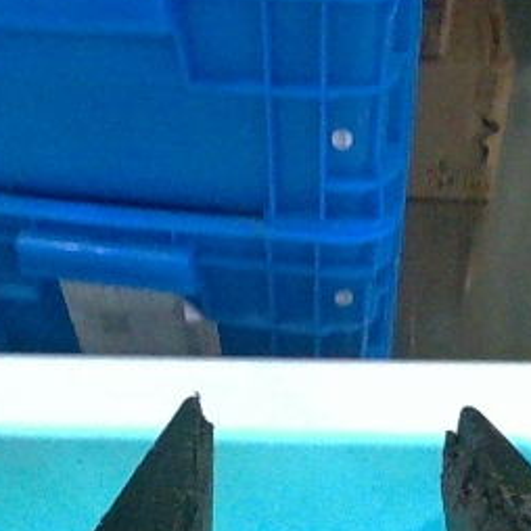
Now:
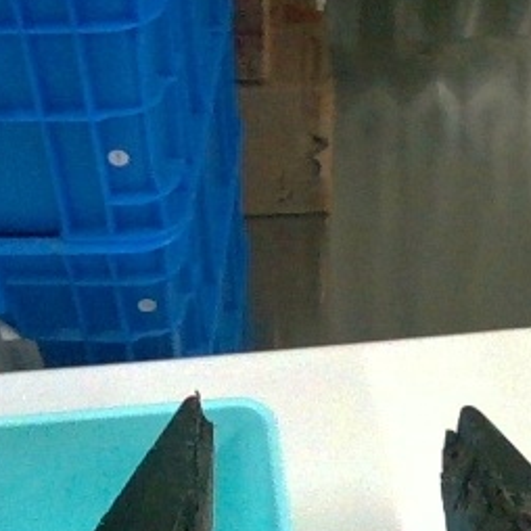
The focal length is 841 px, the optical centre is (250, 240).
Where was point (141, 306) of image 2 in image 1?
[337, 298]
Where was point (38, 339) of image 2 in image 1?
[221, 322]
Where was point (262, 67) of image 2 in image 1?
[439, 42]
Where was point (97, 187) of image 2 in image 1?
[314, 169]
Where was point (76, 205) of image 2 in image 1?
[286, 187]
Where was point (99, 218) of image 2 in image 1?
[310, 202]
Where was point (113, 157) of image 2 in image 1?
[337, 138]
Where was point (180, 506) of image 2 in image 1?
on the gripper
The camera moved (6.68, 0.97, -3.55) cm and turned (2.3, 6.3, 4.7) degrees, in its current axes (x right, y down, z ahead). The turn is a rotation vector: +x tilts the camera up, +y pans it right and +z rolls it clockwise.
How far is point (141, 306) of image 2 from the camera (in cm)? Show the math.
Same point in image 1: (337, 298)
Lens distortion: small
With the camera's turn undone = (337, 298) rotated by (-2.3, -6.3, -4.7) degrees = (250, 328)
Disparity in x = 250 - 141 = 109 px
Pixels from centre = 250 - 250 = 0 px
Depth = (focal length * move right - pixels from centre * move ahead) / disparity = (841 * 6.68 - 0 * (-3.55)) / 109 = (5617.88 - 0) / 109 = 5617.88 / 109 = 51.5 cm
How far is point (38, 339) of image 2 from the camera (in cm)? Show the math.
Same point in image 1: (221, 322)
Lens distortion: small
With the camera's turn undone = (221, 322) rotated by (-2.3, -6.3, -4.7) degrees = (136, 363)
Disparity in x = 136 - 38 = 98 px
Pixels from centre = 136 - 250 = -114 px
Depth = (focal length * move right - pixels from centre * move ahead) / disparity = (841 * 6.68 - (-114) * (-3.55)) / 98 = (5617.88 - 404.7) / 98 = 5213.18 / 98 = 53.2 cm
